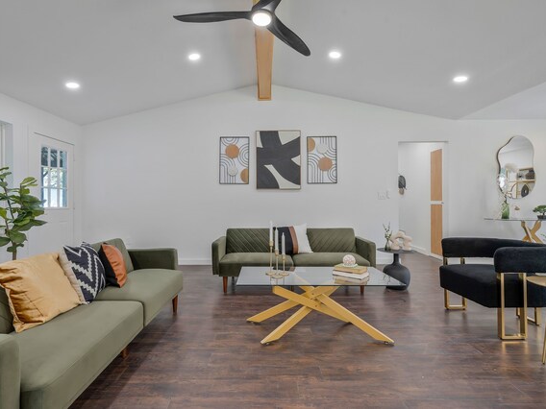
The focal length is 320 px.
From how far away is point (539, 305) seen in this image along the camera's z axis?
2674 millimetres

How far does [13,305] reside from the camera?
1693 mm

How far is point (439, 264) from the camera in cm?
574

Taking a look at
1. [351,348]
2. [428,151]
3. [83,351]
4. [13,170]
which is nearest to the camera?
[83,351]

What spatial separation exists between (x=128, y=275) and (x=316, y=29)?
3250mm

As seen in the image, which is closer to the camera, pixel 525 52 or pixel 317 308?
pixel 317 308

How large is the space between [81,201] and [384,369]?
5.37m

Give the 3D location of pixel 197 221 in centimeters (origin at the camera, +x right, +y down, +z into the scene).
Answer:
(-131, 29, 548)

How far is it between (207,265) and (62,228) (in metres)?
2.38

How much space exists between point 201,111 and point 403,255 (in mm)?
4736

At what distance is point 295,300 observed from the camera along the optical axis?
271 cm

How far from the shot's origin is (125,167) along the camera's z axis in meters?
5.49

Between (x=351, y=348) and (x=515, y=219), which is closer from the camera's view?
(x=351, y=348)

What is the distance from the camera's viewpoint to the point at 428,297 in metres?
3.78

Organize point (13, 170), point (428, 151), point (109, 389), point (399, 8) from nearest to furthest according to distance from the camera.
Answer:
1. point (109, 389)
2. point (399, 8)
3. point (13, 170)
4. point (428, 151)

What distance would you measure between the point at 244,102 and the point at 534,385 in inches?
197

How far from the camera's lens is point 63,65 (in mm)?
3548

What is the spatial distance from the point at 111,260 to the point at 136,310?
646 mm

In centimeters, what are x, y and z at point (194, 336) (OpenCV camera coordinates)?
(-65, 109, 262)

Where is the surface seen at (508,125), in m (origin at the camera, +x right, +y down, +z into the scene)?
(4.01, -1.35, 5.63)

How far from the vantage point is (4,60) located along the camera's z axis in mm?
3194

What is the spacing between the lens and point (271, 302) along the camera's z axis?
3458mm
